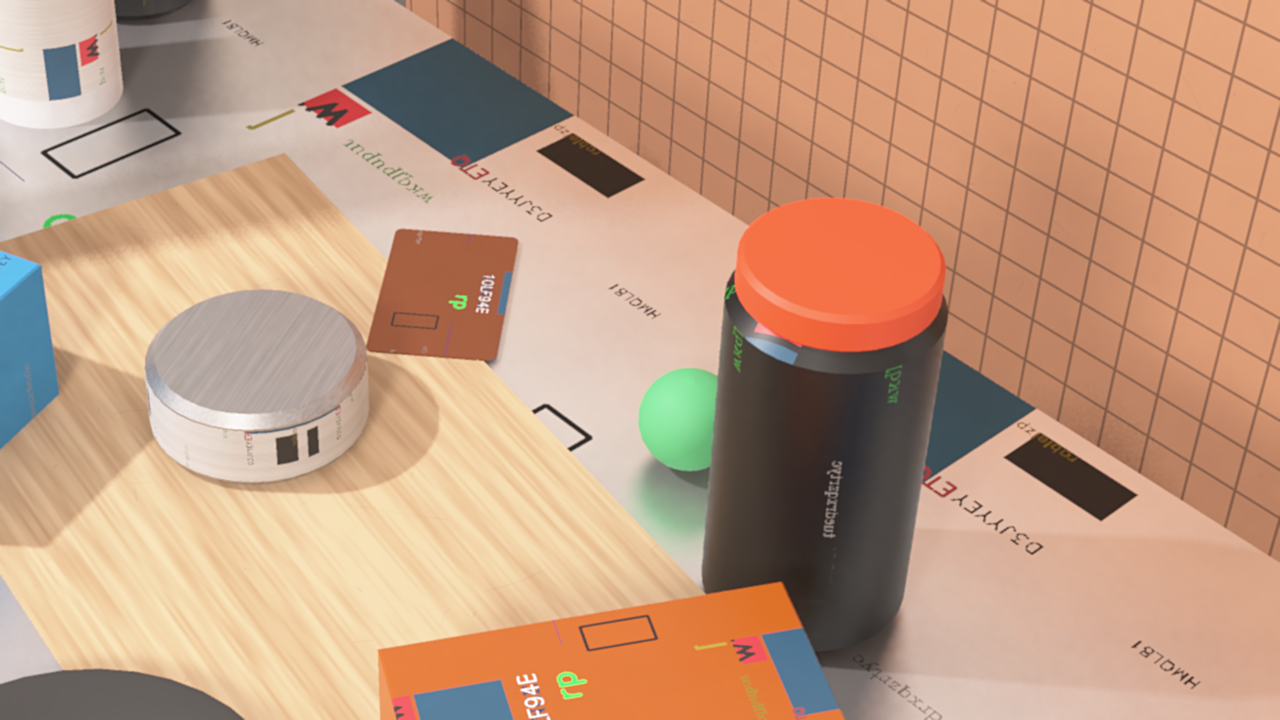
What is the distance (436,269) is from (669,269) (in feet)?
0.329

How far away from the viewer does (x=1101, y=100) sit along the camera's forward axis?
47.73 inches

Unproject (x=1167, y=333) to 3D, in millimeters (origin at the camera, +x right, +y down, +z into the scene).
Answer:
(274, -14, 1245)

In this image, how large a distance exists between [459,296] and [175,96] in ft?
0.674

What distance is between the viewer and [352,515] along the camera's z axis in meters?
0.904

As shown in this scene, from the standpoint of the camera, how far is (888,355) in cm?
77.4

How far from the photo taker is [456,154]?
109.7 centimetres

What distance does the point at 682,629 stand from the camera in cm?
76.8

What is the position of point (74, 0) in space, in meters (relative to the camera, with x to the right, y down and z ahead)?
(-0.251, -0.160, 1.064)

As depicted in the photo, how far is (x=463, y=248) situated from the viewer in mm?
1038

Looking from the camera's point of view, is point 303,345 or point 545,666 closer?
point 545,666

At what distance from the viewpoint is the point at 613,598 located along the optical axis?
2.874ft

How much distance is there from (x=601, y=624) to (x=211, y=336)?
24.1cm

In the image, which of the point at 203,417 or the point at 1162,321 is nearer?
the point at 203,417

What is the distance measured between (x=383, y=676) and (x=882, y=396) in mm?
184

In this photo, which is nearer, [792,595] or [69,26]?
[792,595]

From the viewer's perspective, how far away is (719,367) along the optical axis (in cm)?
81.5

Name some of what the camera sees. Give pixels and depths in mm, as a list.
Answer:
- ball (680, 418): 908 mm
- card (443, 295): 1011 mm
